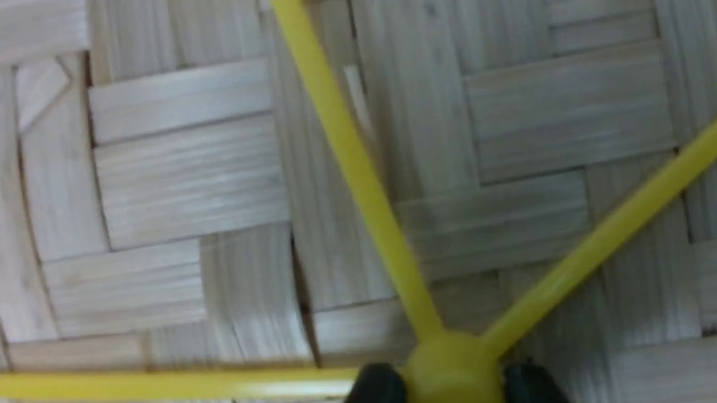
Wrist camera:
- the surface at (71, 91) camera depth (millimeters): 136
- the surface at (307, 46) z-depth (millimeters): 128
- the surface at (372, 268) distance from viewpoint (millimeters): 132
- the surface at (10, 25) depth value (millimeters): 138
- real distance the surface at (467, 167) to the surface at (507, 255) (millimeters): 15
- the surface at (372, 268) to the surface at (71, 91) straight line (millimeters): 55
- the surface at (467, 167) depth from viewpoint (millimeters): 130
